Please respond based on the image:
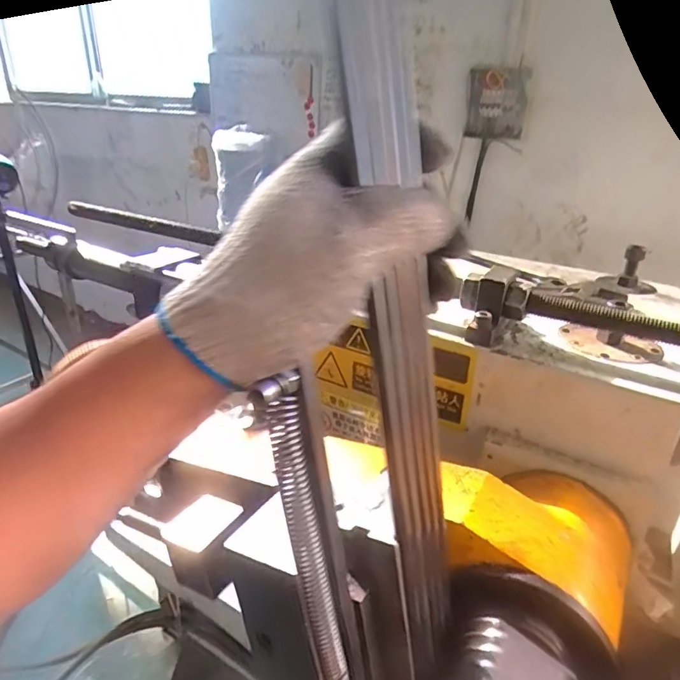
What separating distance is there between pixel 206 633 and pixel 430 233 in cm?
119.2

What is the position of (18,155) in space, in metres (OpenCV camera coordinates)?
(-1.401, -0.805, 2.165)

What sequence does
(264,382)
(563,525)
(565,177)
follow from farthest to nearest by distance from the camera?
(565,177), (563,525), (264,382)

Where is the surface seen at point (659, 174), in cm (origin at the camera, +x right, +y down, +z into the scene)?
(92.2, -47.8, 143.3)

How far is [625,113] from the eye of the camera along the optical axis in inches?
56.88

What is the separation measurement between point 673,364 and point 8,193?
2.046m

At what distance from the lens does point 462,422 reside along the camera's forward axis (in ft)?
1.704

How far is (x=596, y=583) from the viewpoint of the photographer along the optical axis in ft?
1.244

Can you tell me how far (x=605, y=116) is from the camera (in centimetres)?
147.7

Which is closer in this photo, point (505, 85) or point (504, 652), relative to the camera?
point (504, 652)

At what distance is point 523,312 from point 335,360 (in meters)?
0.212

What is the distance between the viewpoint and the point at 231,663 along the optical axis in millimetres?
1122

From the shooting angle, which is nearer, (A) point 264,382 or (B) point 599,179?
(A) point 264,382

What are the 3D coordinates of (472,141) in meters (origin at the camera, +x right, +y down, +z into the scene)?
(0.442, -0.664, 1.665)

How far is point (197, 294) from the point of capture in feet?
0.699

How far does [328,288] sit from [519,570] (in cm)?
28.0

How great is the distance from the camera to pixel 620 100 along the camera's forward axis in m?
1.442

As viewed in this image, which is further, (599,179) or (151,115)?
(151,115)

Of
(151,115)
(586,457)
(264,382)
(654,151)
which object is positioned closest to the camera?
(264,382)

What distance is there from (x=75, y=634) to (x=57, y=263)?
124.8cm

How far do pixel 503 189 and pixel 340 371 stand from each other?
136.8 centimetres

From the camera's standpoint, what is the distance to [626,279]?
2.138 ft

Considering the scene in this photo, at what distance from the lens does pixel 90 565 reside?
1725 mm
